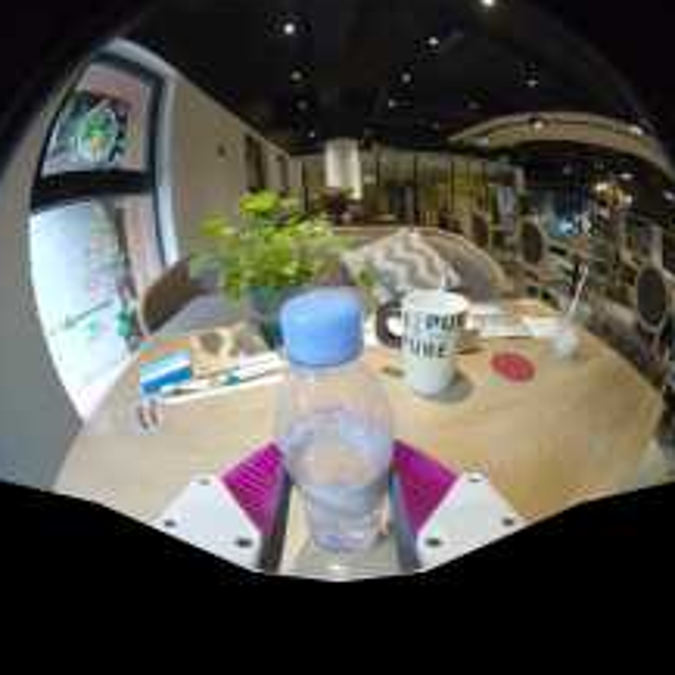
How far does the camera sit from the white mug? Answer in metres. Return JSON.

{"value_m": 0.33}

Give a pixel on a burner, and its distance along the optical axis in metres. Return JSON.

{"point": null, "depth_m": null}

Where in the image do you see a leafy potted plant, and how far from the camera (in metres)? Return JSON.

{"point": [272, 256], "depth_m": 0.47}

